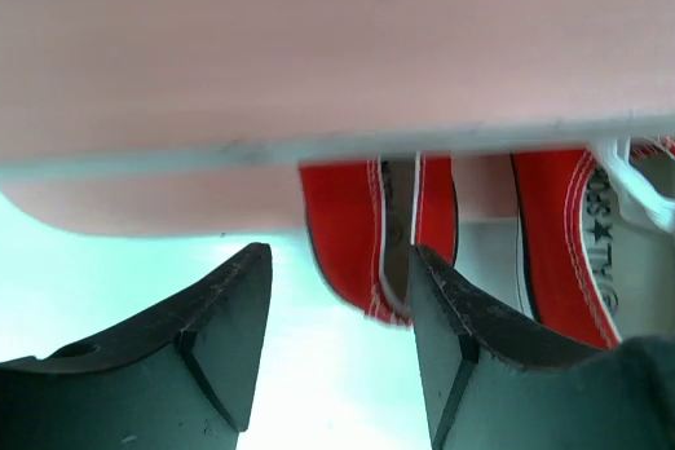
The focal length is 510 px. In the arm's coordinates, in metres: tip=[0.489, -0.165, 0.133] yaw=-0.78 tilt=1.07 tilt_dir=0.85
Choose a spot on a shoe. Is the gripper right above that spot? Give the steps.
Shoe: pixel (610, 220)
Where the gripper would land: (353, 260)
Error right in the picture ≈ 0.102 m
Error up in the picture ≈ 0.016 m
Picture right, in the arm's axes = (cos(yaw), sin(yaw)) = (cos(-0.78), sin(-0.78)) = (0.711, -0.703)
Picture up, in the arm's axes = (-sin(yaw), cos(yaw)) = (0.703, 0.711)
Move = error right × picture right + error up × picture up = 0.102 × (0.711, -0.703) + 0.016 × (0.703, 0.711) = (0.084, -0.060) m
Target = tip + move = (0.489, -0.165) + (0.084, -0.060) = (0.573, -0.225) m
Distance to move = √(0.084² + (-0.060)²) = 0.103 m
Lined up (within 0.02 m)? 0.103 ≥ 0.02, so no
